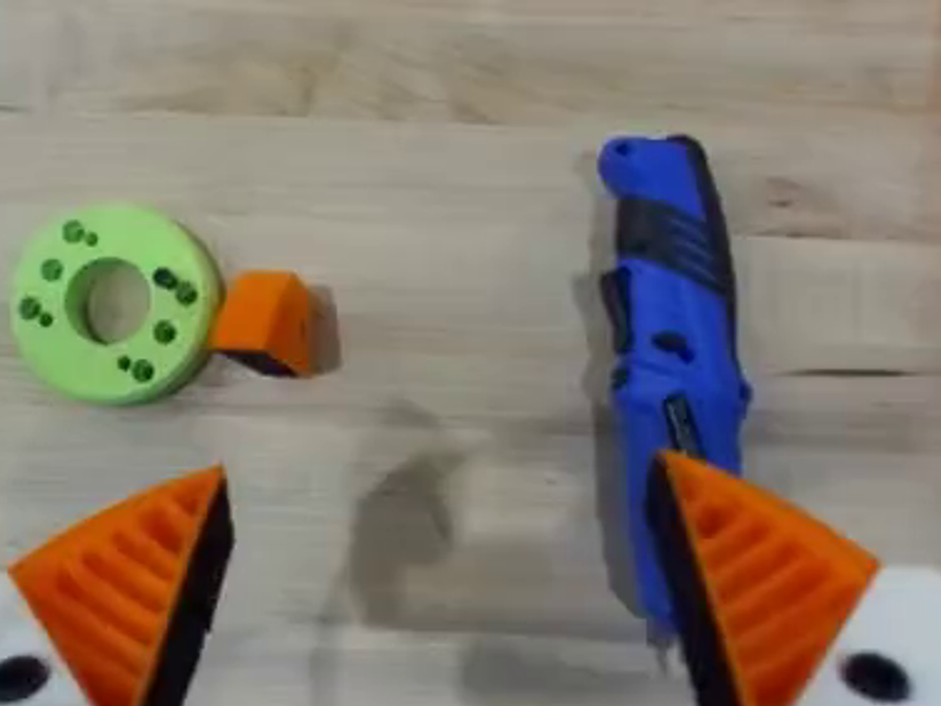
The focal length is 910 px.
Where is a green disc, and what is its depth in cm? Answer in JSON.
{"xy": [121, 372], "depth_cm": 39.4}
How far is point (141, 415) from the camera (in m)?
0.413
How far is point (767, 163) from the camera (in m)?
0.404
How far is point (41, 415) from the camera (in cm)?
41.6
